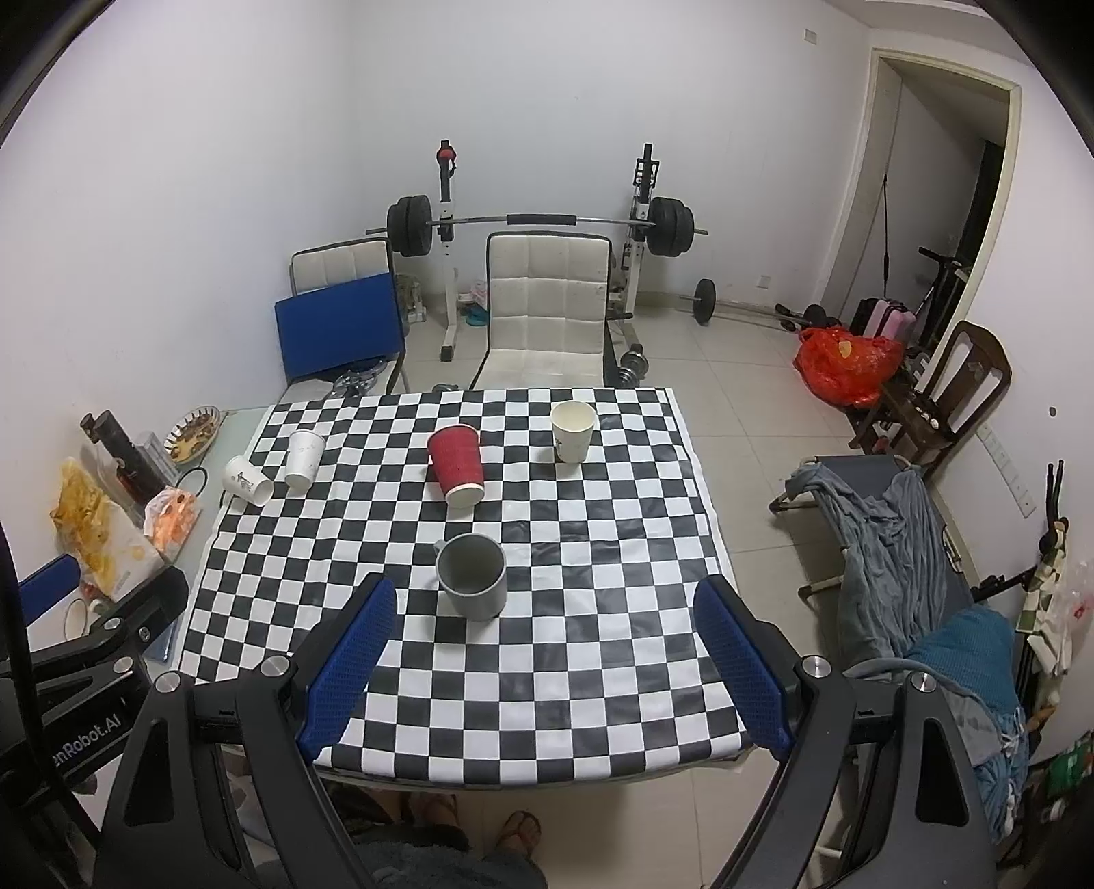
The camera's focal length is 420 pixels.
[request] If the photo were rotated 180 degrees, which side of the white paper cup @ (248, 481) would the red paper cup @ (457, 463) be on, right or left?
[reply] Left
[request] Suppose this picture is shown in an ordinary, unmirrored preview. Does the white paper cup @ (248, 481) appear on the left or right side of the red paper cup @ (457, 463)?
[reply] Left
